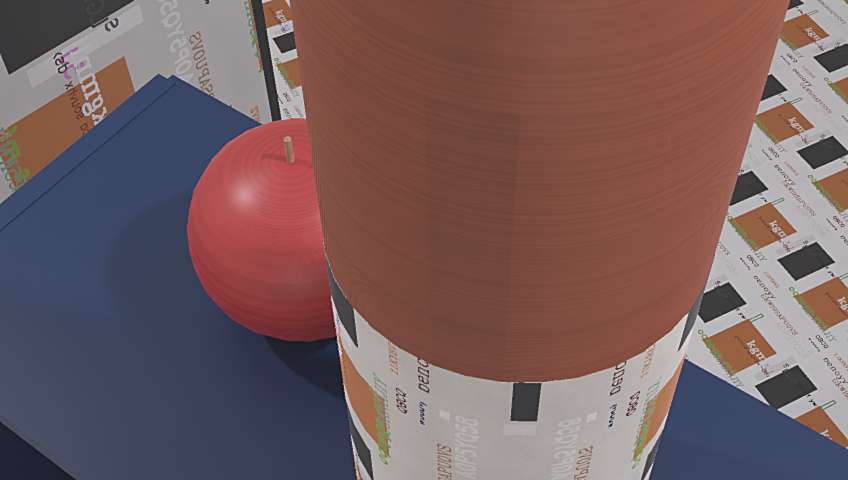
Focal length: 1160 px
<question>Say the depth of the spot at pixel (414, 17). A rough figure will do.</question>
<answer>~173 millimeters</answer>
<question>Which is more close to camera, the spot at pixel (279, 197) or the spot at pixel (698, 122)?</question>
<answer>the spot at pixel (698, 122)</answer>
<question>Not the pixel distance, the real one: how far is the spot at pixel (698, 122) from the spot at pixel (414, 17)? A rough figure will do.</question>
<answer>~49 millimeters</answer>
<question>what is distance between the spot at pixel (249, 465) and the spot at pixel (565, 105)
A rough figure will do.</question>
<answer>~256 millimeters</answer>
